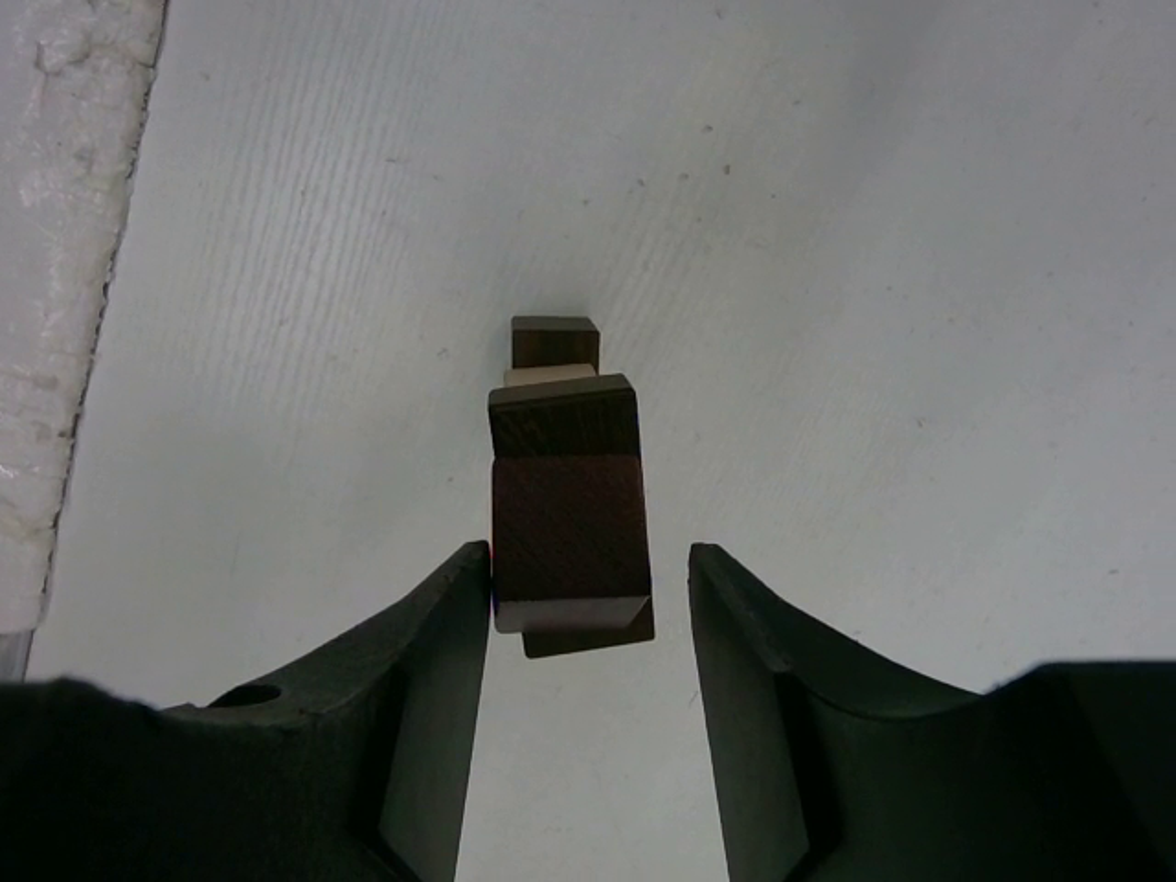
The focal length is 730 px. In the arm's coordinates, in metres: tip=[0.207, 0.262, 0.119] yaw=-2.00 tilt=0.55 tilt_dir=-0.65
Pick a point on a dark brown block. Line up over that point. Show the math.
Dark brown block: at (544, 340)
Spot straight below the gripper: (596, 539)
Gap right in the picture ≈ -0.003 m
Gap up in the picture ≈ 0.022 m
Picture right, in the arm's axes = (cos(yaw), sin(yaw)) = (cos(-2.00), sin(-2.00)) = (-0.416, -0.909)
Picture up, in the arm's axes = (-sin(yaw), cos(yaw)) = (0.909, -0.416)
Move = gap right · picture right + gap up · picture up = -0.003 · (-0.416, -0.909) + 0.022 · (0.909, -0.416) = (0.021, -0.006) m
New position = tip + move = (0.207, 0.262) + (0.021, -0.006) = (0.228, 0.256) m
Length of the move = √(0.021² + (-0.006)²) = 0.022 m
Lined up before moving (within 0.02 m)? 0.022 ≥ 0.02, so no
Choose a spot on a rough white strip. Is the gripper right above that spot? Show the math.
Rough white strip: at (79, 56)
Spot straight below the gripper: (596, 539)
Gap right in the picture ≈ -0.142 m
Gap up in the picture ≈ 0.108 m
Picture right, in the arm's axes = (cos(yaw), sin(yaw)) = (cos(-2.00), sin(-2.00)) = (-0.416, -0.909)
Picture up, in the arm's axes = (-sin(yaw), cos(yaw)) = (0.909, -0.416)
Move = gap right · picture right + gap up · picture up = -0.142 · (-0.416, -0.909) + 0.108 · (0.909, -0.416) = (0.157, 0.084) m
New position = tip + move = (0.207, 0.262) + (0.157, 0.084) = (0.364, 0.346) m
Length of the move = √(0.157² + 0.084²) = 0.178 m
Lined up (within 0.02 m)? 0.178 ≥ 0.02, so no
